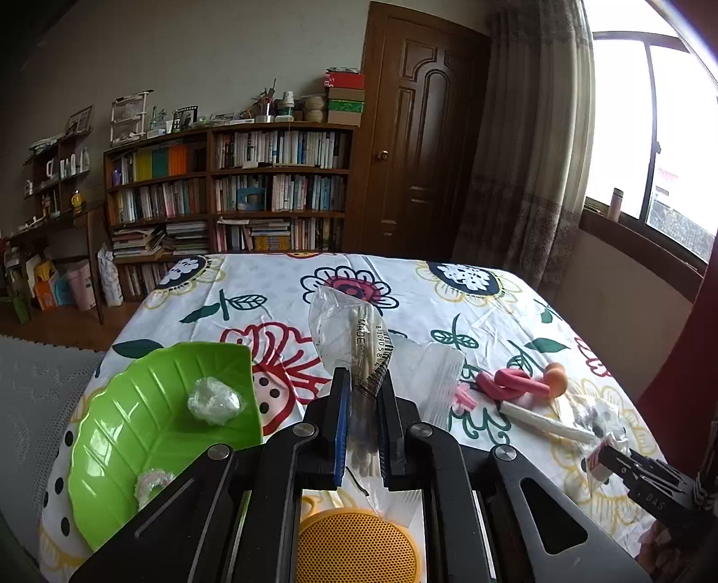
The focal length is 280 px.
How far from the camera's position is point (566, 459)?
20.4 centimetres

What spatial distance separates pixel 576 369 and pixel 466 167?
169.6 cm

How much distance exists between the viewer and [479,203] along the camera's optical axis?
1533 millimetres

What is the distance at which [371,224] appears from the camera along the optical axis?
69.96 inches

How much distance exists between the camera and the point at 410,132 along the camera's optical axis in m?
1.52

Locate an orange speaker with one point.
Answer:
[356, 551]

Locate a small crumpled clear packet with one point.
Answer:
(214, 400)

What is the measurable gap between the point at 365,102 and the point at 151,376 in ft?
5.68

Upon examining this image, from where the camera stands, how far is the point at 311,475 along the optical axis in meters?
0.07

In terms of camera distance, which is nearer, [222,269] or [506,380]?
[506,380]

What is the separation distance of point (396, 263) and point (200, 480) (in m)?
0.51

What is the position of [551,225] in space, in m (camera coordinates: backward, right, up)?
(-1.077, 0.938, 0.385)

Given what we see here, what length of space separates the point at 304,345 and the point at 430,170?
5.728ft

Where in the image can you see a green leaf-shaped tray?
(134, 430)

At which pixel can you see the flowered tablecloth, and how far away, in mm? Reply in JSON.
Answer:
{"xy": [278, 287], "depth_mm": 423}

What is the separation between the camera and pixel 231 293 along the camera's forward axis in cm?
39.5

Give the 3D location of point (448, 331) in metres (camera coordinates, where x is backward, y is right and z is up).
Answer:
(-0.379, 0.126, -0.039)

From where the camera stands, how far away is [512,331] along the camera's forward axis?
0.40 m

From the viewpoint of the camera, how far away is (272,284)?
42.7cm

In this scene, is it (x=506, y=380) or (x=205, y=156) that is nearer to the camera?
(x=506, y=380)

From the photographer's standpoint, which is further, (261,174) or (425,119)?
(425,119)
